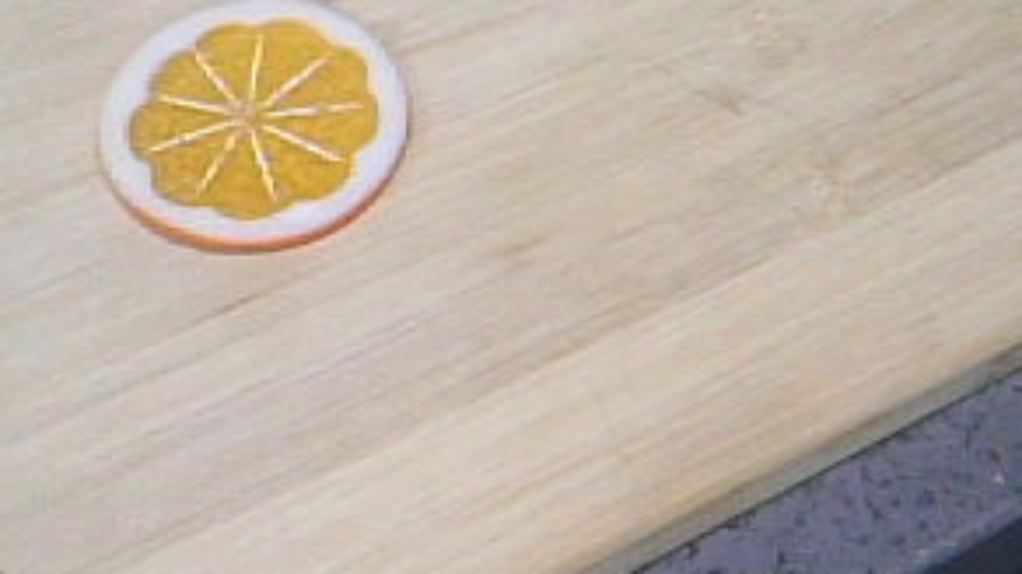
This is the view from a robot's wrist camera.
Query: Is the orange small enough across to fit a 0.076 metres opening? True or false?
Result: True
